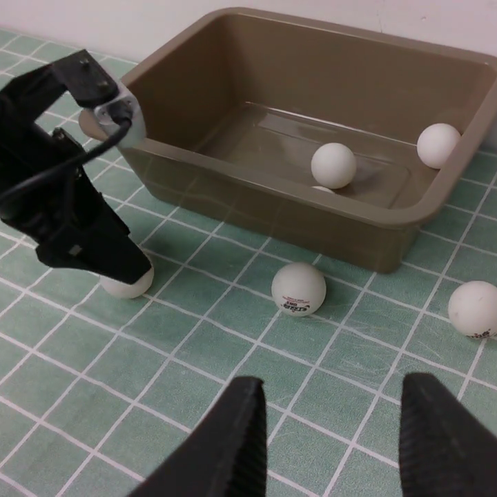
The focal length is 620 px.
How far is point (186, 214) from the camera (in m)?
0.556
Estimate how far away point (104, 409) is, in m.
0.423
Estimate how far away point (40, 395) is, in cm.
43.3
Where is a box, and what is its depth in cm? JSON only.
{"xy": [268, 85], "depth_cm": 64.5}
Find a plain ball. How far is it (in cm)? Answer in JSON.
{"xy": [477, 304], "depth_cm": 42.4}
